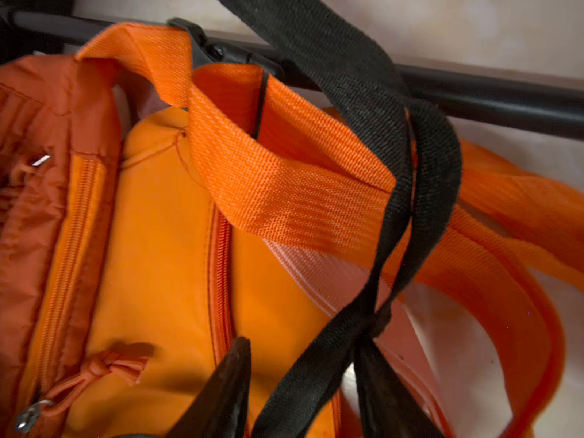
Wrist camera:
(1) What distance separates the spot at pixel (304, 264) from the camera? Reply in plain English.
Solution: The spot at pixel (304, 264) has a depth from the camera of 0.122 m.
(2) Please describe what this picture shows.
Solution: The picture shows a close view of an orange fabric item with zippers, tangled orange and black straps, and a black rod on a pale surface, with dark gripper fingers at the lower edge.
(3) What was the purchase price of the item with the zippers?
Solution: The photo cannot show this.
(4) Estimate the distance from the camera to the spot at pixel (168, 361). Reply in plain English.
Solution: The estimated depth of the spot at pixel (168, 361) from the camera is 0.161 m.
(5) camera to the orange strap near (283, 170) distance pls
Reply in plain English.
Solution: From where the picture was taken, the orange strap near (283, 170) is about 0.099 m away.
